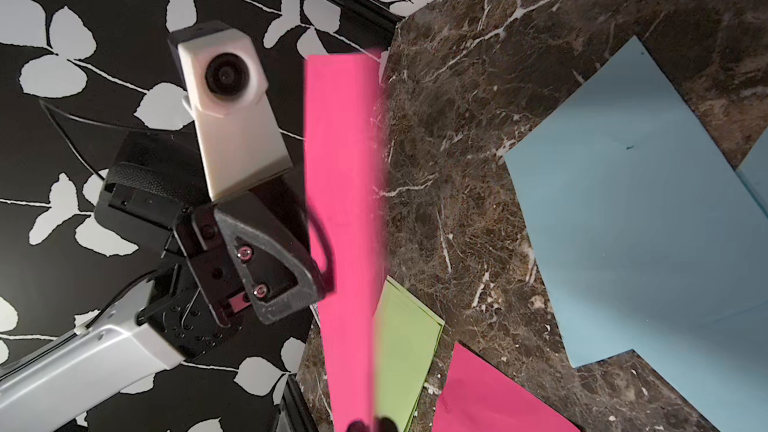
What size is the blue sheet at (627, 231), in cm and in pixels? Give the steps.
Physical span: about 20.3 cm
Opposite edges: (547, 117), (694, 326)
Span in pixels = sqrt((694 - 547)^2 + (326 - 117)^2) = 256 px
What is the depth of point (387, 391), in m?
0.504
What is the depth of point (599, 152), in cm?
32.7
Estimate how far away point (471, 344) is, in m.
0.400
